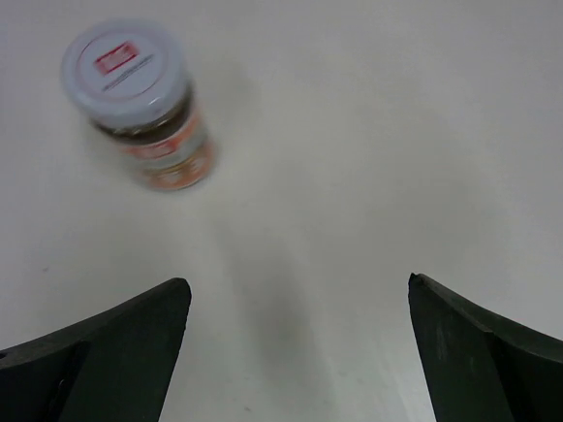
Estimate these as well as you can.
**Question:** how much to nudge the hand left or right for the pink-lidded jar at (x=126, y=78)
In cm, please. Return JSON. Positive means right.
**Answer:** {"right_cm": -8.9}

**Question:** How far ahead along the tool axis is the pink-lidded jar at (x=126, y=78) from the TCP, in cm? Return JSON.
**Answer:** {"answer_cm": 10.5}

